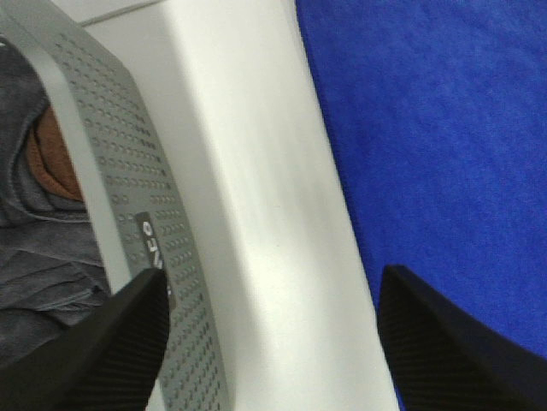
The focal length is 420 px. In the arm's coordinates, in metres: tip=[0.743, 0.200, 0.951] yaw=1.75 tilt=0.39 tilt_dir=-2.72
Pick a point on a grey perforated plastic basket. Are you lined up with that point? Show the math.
Grey perforated plastic basket: at (133, 203)
Going straight down, the gripper lands at: (292, 229)
Gap right in the picture ≈ -0.079 m
Gap up in the picture ≈ 0.023 m
Picture right, in the arm's axes = (cos(yaw), sin(yaw)) = (cos(1.75), sin(1.75)) = (-0.178, 0.984)
Picture up, in the arm's axes = (-sin(yaw), cos(yaw)) = (-0.984, -0.178)
Move = gap right * picture right + gap up * picture up = -0.079 * (-0.178, 0.984) + 0.023 * (-0.984, -0.178) = (-0.009, -0.082) m
Target = tip + move = (0.743, 0.200) + (-0.009, -0.082) = (0.734, 0.118) m
Length of the move = sqrt((-0.009)^2 + (-0.082)^2) = 0.082 m
Lined up (within 0.02 m)? 0.082 >= 0.02, so no
